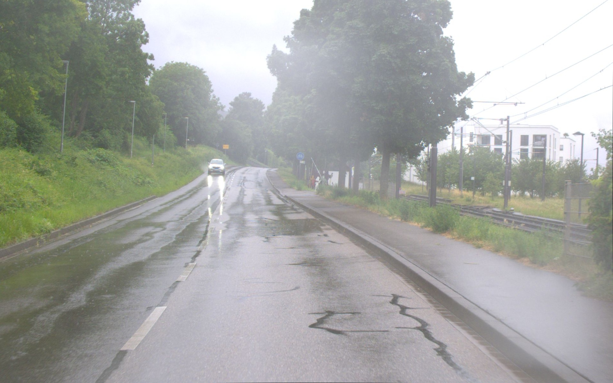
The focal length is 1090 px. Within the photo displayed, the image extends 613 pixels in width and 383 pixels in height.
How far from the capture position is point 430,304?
512 inches

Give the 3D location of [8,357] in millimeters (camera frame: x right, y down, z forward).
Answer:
(-2469, 1410, 9138)

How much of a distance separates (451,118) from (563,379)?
35.7m

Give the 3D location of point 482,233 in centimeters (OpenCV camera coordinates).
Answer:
(360, 93, 2209)

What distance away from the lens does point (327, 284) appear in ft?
49.9

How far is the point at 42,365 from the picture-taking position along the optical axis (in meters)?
8.82

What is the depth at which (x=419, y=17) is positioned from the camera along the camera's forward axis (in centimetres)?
4520

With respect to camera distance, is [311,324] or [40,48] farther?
[40,48]

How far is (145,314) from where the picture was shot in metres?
11.8

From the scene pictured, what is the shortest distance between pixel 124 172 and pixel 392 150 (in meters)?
15.3

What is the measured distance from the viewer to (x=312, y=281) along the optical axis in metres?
15.6

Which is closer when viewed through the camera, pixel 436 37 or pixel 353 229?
pixel 353 229

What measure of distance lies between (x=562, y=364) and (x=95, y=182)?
36415 mm

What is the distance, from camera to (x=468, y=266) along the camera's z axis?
16.3 metres

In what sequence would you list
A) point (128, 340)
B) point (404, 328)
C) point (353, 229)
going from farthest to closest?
1. point (353, 229)
2. point (404, 328)
3. point (128, 340)

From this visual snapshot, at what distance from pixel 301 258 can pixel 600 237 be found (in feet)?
24.4

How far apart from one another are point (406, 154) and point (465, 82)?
3768 millimetres

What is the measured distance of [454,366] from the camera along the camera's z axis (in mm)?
8914

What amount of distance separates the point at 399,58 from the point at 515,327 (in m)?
32.5

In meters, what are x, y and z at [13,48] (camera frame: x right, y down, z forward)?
(-12.92, -6.13, 48.57)

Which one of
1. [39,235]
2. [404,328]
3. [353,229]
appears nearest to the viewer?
[404,328]

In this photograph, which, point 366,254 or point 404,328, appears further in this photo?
point 366,254

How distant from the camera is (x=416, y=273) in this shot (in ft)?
53.6
